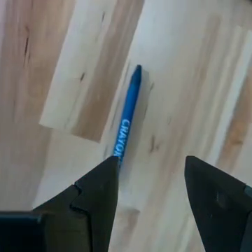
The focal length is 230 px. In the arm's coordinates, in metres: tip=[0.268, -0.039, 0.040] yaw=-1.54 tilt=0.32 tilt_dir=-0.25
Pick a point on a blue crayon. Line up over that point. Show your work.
Blue crayon: at (125, 122)
Where the gripper would land: (142, 151)
Error right in the image: about -0.012 m
Error up in the image: about 0.020 m
Image right, in the arm's axes = (cos(yaw), sin(yaw)) = (cos(-1.54), sin(-1.54)) = (0.031, -1.000)
Image up, in the arm's axes = (-sin(yaw), cos(yaw)) = (1.000, 0.031)
Move = error right * image right + error up * image up = -0.012 * (0.031, -1.000) + 0.020 * (1.000, 0.031) = (0.020, 0.013) m
New position = tip + move = (0.268, -0.039) + (0.020, 0.013) = (0.288, -0.026) m
Distance to move = sqrt(0.020^2 + 0.013^2) = 0.024 m
Lined up already (within 0.02 m)? 0.024 >= 0.02, so no
